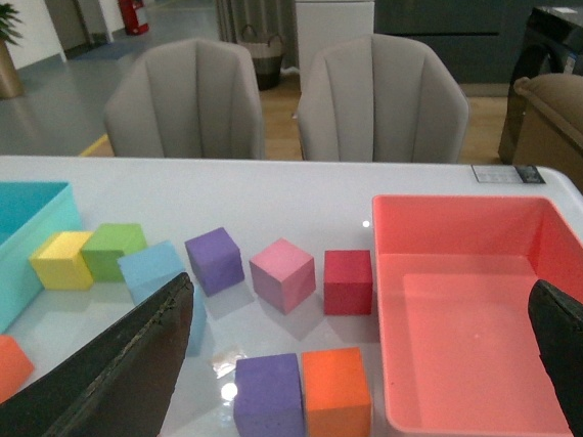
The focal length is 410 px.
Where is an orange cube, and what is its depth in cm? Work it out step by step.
Pixel: (338, 394)
Endpoints: (305, 397), (370, 392)
Apparent size = √((370 - 305)² + (397 - 392)²) = 65 px
True size ≈ 5.9 cm
Depth = focal length × true size / apparent size = 410 × 5.9 / 65 = 37.2 cm
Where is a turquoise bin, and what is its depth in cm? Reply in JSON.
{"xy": [42, 211], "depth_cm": 58.0}
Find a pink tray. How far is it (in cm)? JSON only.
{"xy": [462, 261], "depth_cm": 61.5}
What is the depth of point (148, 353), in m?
0.078
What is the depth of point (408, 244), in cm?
62.1
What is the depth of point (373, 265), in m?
0.616
